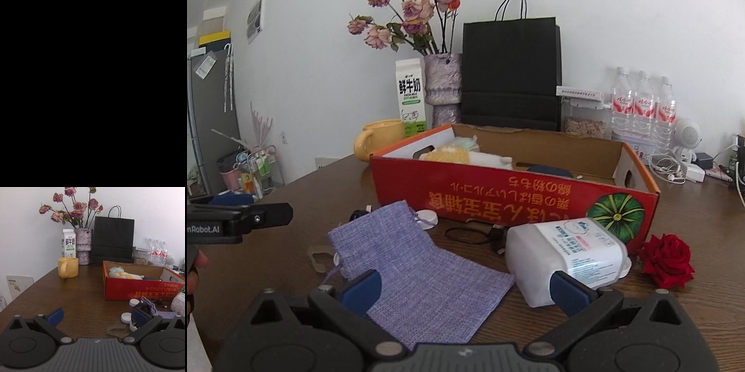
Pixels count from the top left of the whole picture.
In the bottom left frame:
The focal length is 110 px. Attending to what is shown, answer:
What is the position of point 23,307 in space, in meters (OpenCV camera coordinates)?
(-0.196, 0.076, 0.249)

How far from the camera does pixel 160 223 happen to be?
633 mm

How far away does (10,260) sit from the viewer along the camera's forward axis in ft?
2.85

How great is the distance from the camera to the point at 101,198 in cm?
62.6

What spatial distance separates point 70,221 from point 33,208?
18.57 inches

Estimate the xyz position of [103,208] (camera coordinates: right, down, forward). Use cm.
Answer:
(7.7, -52.0, 65.3)

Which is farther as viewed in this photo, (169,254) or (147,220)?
(169,254)

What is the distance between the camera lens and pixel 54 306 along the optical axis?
0.885ft

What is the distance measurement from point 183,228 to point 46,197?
3.934 feet

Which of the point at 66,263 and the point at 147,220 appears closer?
the point at 66,263

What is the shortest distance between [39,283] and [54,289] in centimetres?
9.4

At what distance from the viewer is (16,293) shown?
38.95 inches

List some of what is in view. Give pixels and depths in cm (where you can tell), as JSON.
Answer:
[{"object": "dark cable coil", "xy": [141, 308]}, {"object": "purple woven pouch", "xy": [165, 313], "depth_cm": 22.2}, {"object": "white plastic container", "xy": [182, 306], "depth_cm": 20.8}, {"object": "yellow mug", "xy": [68, 269], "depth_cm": 45.3}, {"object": "soft yellow-and-white toy", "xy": [125, 275], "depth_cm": 34.8}]

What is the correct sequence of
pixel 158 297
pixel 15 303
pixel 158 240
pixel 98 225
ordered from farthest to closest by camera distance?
pixel 158 240
pixel 98 225
pixel 158 297
pixel 15 303

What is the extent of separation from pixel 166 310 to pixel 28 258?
103.8 cm

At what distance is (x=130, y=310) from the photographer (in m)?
0.26

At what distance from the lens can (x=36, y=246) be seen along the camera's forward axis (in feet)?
2.62

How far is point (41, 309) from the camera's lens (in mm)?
253
